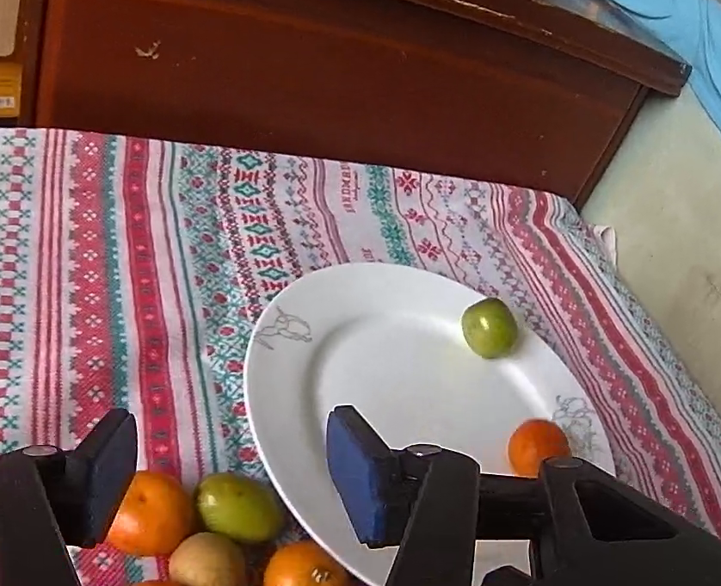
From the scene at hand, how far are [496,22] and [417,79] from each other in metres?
0.066

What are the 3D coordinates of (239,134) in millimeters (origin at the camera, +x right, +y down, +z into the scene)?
(-76, -102, 399)

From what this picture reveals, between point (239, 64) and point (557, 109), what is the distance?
0.794 feet

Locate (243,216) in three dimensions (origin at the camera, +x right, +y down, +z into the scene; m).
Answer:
(-0.068, -0.045, 0.368)

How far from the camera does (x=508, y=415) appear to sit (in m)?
0.335

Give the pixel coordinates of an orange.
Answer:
(539,446)

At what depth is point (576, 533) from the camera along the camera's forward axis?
7.9cm

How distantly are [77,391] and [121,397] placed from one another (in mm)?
20

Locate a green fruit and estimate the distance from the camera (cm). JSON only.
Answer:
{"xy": [489, 327], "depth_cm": 35.1}

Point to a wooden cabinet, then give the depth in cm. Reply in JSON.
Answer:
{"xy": [320, 36], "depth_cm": 36.5}

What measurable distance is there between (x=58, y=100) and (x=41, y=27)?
0.157 ft

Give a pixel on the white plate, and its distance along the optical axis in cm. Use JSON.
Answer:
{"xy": [371, 362], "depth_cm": 32.2}

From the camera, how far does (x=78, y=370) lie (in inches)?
9.91

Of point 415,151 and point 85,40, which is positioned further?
point 415,151

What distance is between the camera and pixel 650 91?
492mm

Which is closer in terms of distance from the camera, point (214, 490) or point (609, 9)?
point (214, 490)

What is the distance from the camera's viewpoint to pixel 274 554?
0.225 m

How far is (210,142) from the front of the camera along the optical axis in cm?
39.7

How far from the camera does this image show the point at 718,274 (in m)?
0.426

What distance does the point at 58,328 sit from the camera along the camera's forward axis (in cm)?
26.9

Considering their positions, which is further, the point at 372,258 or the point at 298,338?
the point at 372,258
